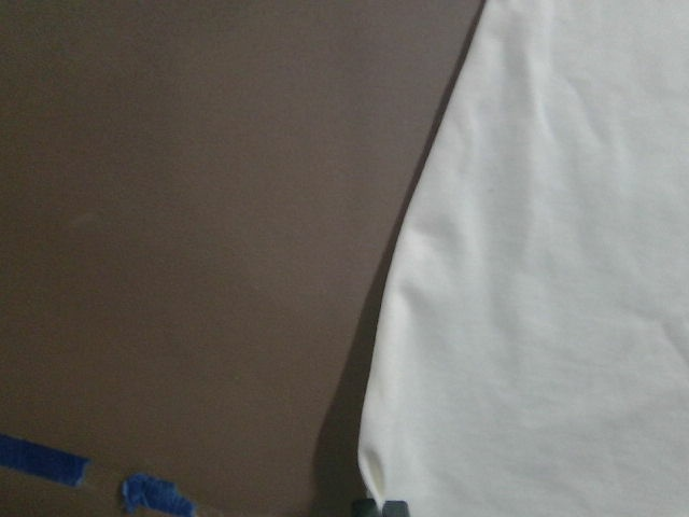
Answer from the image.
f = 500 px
Query: what depth is the spot at column 104, row 139 at
Measure in centimetres.
Result: approx. 15.9 cm
Query: What is the distance between the camera and the spot at column 32, row 488? Measure in centimetres.
Result: approx. 15.7 cm
Query: How far away from the viewer does the spot at column 62, row 385 sit? Measure in centimetres.
Result: approx. 15.9 cm
Query: Along the viewing direction, how far away is the spot at column 595, row 191? Measure in centimetres.
Result: approx. 17.4 cm
Query: Is the spot at column 498, row 250 less than 11 cm from the camera? True or false?
Result: false
Query: Find the real distance, not the image one, between the spot at column 595, row 191 and the spot at column 62, row 385. Measure in centimetres.
Result: approx. 18.8 cm
